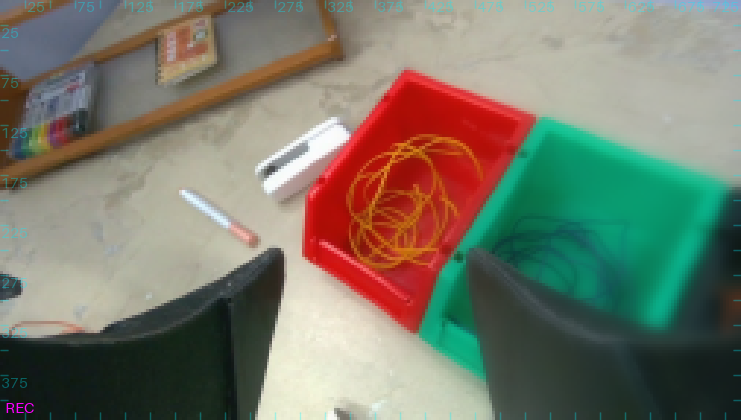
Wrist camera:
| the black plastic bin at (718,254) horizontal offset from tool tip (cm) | 19.5 to the right |
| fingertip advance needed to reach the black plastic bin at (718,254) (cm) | 3.4 |
